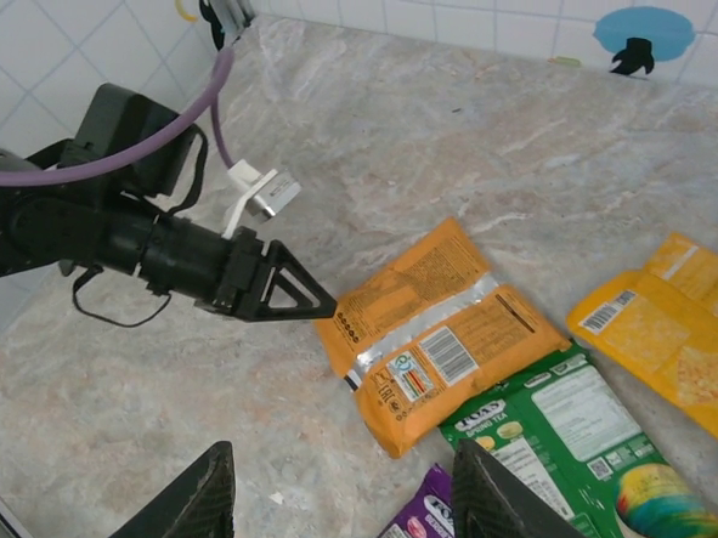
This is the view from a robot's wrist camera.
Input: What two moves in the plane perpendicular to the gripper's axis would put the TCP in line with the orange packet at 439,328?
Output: Right by 0.083 m, then down by 0.130 m.
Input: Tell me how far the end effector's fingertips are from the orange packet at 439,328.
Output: Approximately 0.317 m.
